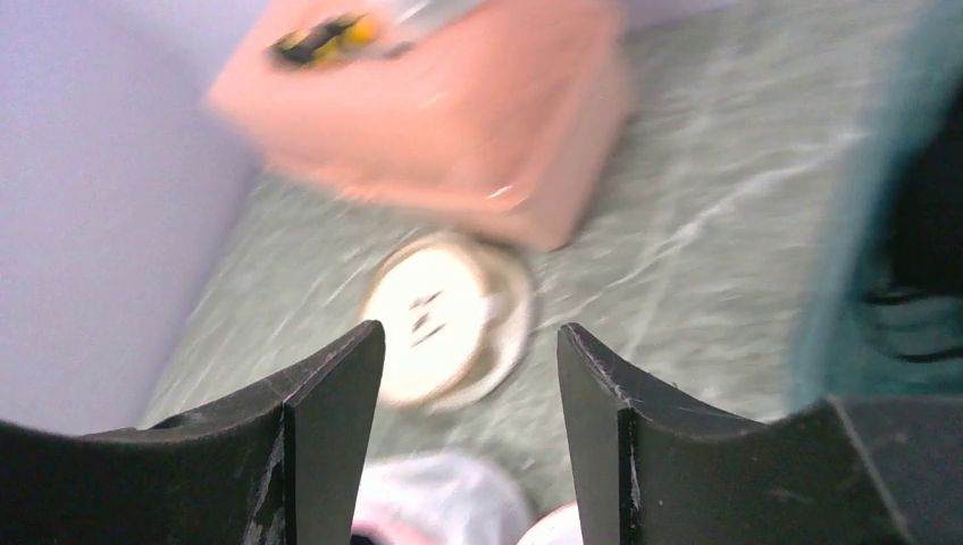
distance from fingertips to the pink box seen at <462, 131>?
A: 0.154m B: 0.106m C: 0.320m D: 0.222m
D: 0.222m

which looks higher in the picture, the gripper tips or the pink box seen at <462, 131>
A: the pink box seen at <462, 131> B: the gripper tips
A: the pink box seen at <462, 131>

